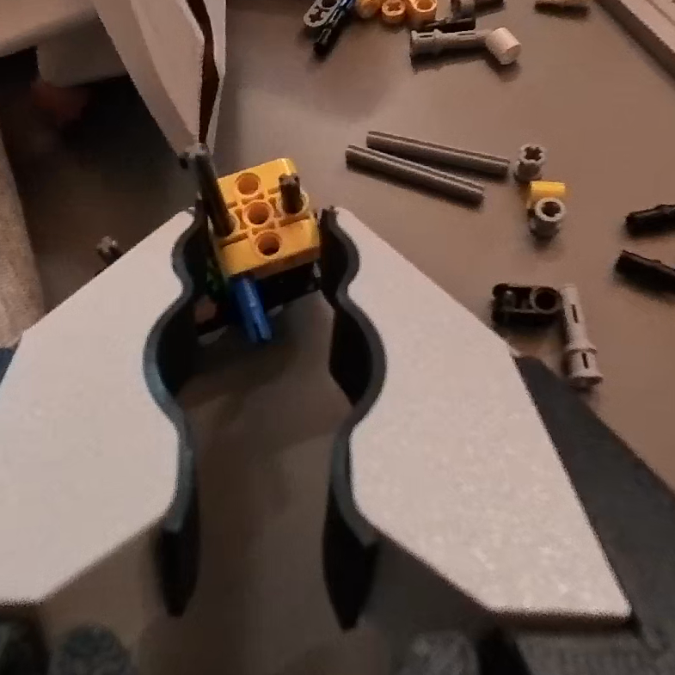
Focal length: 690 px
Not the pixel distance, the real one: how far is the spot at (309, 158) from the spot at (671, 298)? 10.0 cm
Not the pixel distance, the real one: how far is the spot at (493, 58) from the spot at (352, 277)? 12.9 cm
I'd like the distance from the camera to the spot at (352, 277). 11.0 cm
